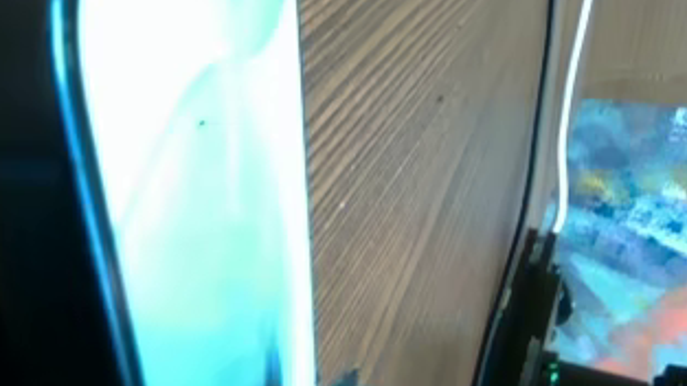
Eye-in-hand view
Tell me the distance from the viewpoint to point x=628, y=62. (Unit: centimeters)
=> 94.5 centimeters
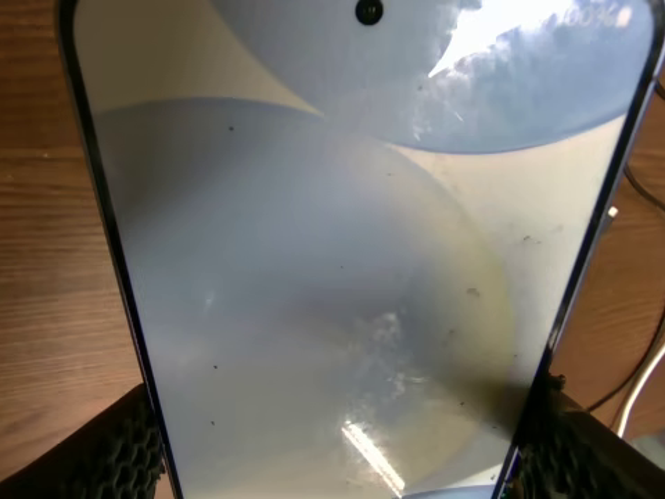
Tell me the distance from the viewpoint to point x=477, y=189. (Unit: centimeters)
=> 7.1 centimeters
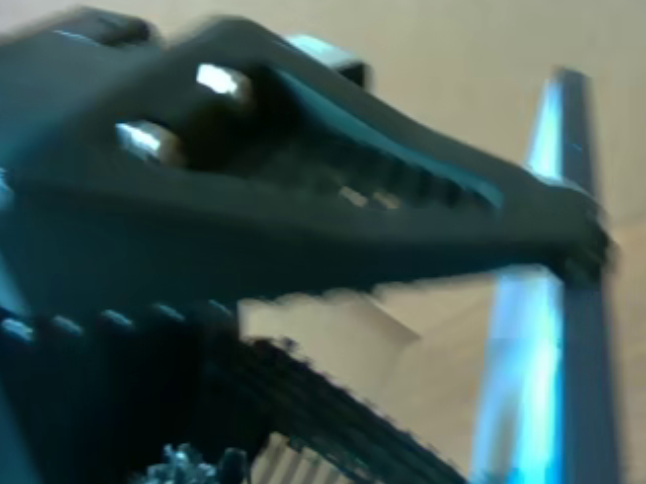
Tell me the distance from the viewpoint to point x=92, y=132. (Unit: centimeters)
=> 8.6 centimeters
